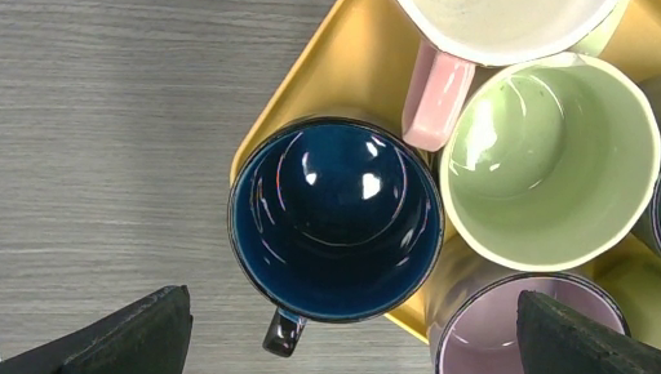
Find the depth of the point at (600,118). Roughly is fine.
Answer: 25 centimeters
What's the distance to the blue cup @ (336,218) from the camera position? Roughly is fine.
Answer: 31 centimeters
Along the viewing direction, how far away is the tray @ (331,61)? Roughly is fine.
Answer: 30 centimeters
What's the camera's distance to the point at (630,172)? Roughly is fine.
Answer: 23 centimeters
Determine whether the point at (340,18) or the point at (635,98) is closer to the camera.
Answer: The point at (635,98)
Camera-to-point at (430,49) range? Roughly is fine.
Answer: 22 centimeters
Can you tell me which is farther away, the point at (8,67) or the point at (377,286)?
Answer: The point at (8,67)
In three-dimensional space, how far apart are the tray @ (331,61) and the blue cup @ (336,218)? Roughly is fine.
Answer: 8 centimeters
